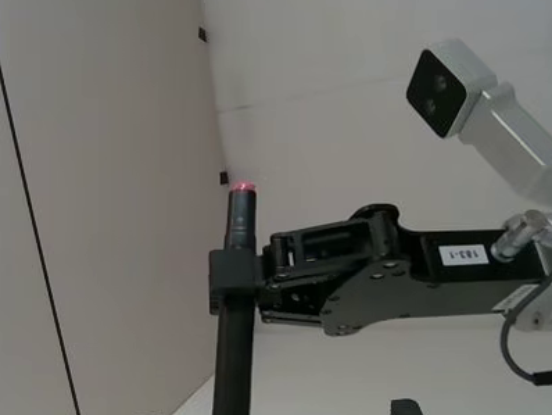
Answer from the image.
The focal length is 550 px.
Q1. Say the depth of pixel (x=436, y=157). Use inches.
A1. 28.9

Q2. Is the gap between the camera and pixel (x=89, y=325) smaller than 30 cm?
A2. No.

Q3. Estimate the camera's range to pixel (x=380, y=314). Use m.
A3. 0.269

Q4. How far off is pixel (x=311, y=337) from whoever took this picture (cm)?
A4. 84.1

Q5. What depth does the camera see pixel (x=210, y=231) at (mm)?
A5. 769

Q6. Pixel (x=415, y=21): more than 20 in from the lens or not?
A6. Yes.

